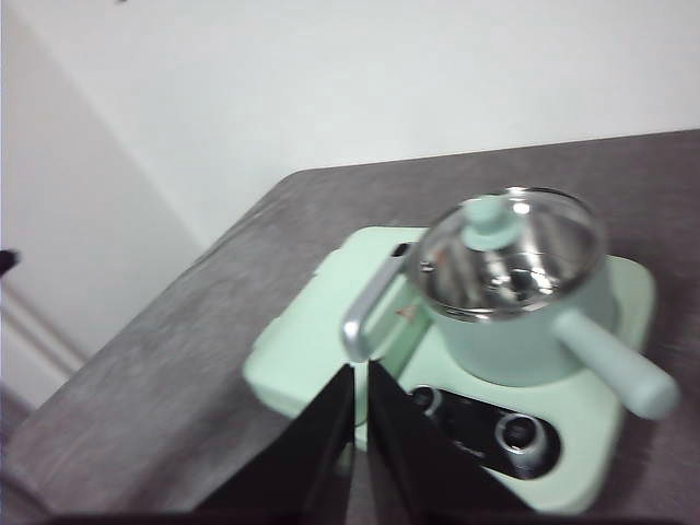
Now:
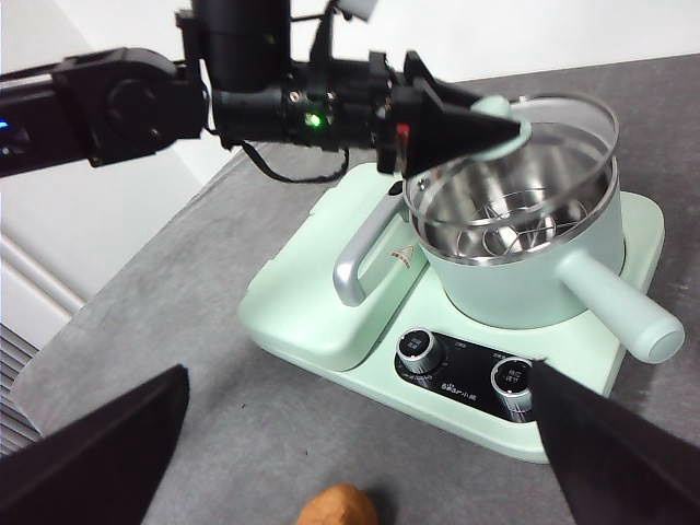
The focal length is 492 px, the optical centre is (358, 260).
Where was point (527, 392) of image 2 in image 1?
[533, 448]
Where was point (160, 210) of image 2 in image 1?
[161, 270]
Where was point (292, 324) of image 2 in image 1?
[299, 381]
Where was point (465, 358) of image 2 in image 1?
[470, 414]
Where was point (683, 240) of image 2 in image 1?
[672, 302]
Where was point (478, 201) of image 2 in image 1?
[476, 264]
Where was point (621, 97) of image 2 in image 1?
[607, 170]
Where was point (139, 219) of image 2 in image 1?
[140, 278]
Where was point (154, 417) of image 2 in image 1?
on the gripper
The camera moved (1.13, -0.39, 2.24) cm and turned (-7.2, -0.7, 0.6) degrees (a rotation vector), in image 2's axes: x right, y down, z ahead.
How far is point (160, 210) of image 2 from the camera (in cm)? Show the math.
In image 1: (161, 270)
Lens distortion: small
With the camera's turn undone = (161, 270) rotated by (7.2, 0.7, -0.6) degrees = (167, 210)
Parallax in x = 167 - 160 = 7 px, too small to triangulate
Depth by eye: about 150.2 cm
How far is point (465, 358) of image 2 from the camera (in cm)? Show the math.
In image 1: (470, 414)
Lens distortion: small
With the camera's turn undone = (470, 414) rotated by (7.2, 0.7, -0.6) degrees = (474, 348)
Parallax in y = 348 - 358 = -10 px
Pixels from centre = 348 - 260 = 88 px
Depth = (focal length * move down - pixels from centre * move ahead) / parallax = (492 * (-0.39) - 88 * 2.24) / (-10) = (-191.88 - 197.12) / (-10) = -389 / (-10) = 38.9 cm
